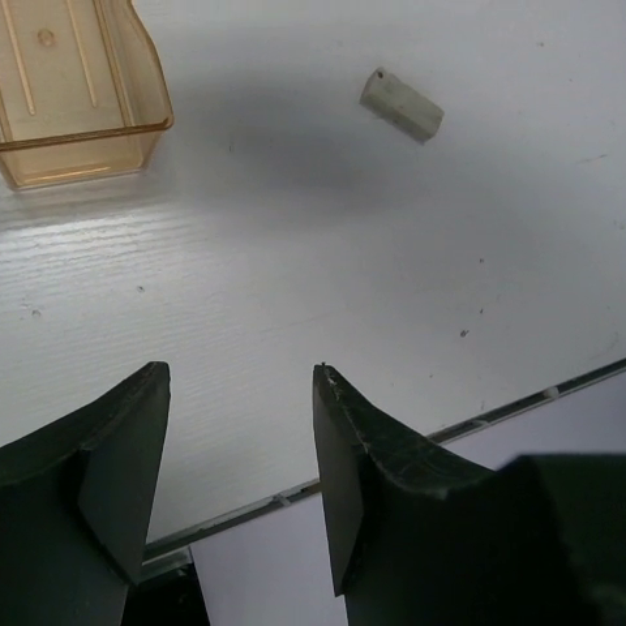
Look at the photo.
For a two-finger grasp, how wide is the pale beige eraser block?
0.024 meters
I need the length of the pale beige eraser block.
0.056 meters
Find the depth of the pale beige eraser block.
0.321 meters
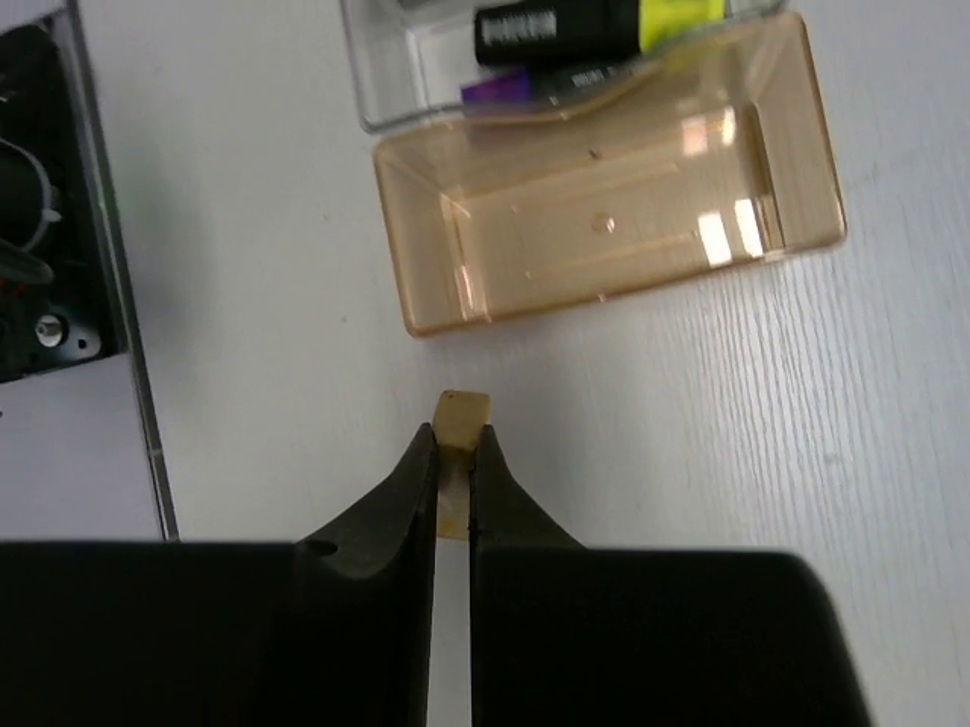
For a two-finger grasp, how wide is the tan translucent plastic box?
0.084 meters
I need the length of the tan translucent plastic box.
0.158 meters
Find the depth of the tan translucent plastic box.
0.265 meters
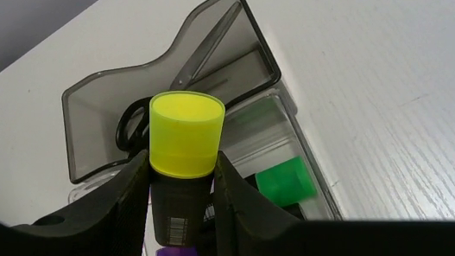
For a two-finger grasp, how wide is the yellow highlighter?
0.023 meters
Find the depth of the yellow highlighter.
0.112 meters
